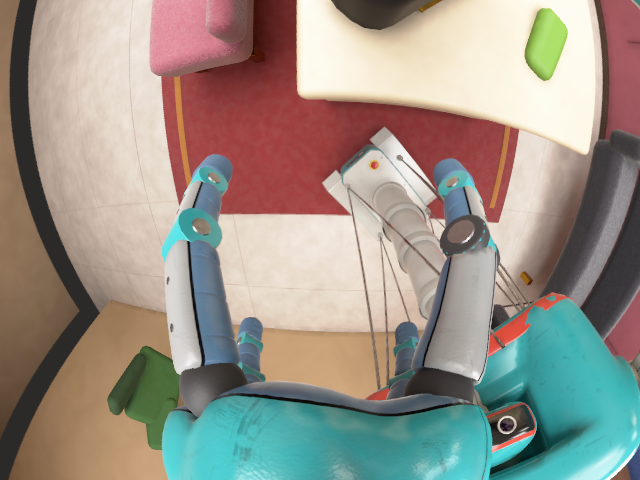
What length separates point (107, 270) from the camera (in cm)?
185.3

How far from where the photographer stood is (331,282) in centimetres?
169.6

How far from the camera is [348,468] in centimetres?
2.0

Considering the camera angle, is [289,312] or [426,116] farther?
[289,312]

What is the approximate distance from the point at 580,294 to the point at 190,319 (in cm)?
207.6

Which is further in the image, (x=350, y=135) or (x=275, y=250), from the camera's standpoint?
(x=275, y=250)

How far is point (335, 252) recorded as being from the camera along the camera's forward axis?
5.137 ft

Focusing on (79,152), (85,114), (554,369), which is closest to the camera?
(554,369)

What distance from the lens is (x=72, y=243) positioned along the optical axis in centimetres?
172.2

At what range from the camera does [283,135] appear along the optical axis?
1.194 metres

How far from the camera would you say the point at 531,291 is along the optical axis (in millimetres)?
1692

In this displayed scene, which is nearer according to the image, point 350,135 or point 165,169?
point 350,135

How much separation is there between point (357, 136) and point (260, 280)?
3.895 feet

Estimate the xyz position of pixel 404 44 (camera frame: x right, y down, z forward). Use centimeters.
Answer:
(16.8, -38.8, 34.8)

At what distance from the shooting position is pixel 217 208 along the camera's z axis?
0.251 ft

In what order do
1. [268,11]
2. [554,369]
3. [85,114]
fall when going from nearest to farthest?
[554,369]
[268,11]
[85,114]

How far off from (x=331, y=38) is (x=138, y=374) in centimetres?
164.4

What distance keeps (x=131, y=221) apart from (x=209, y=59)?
4.992 ft

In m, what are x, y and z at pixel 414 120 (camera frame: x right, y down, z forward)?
(0.501, -0.633, 1.106)

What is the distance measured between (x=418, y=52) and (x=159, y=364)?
6.055 feet

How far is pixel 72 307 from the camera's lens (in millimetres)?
2308

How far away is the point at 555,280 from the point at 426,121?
1.371 m

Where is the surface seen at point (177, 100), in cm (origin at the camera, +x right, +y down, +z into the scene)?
(-83.2, -81.5, 107.5)
